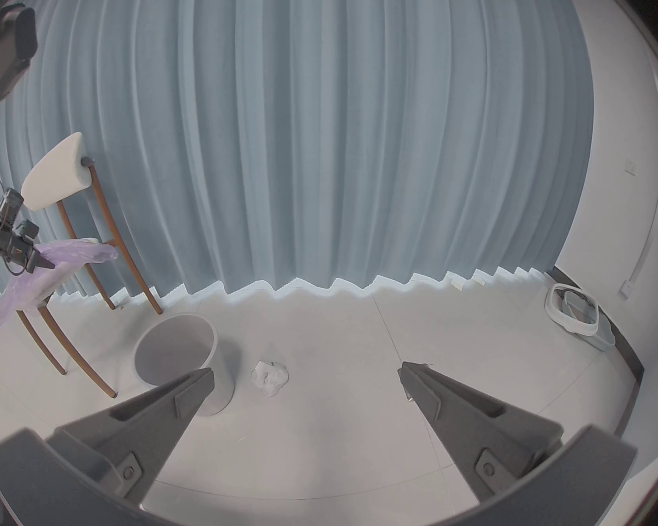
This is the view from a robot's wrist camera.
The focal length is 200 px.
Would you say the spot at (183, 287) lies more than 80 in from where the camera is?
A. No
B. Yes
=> A. No
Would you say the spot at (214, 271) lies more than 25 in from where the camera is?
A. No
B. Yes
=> B. Yes
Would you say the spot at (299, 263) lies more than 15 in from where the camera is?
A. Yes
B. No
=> A. Yes
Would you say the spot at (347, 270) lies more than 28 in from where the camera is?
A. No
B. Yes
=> B. Yes
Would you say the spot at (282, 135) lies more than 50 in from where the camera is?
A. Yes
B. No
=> B. No
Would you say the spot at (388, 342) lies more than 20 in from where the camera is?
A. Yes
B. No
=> A. Yes
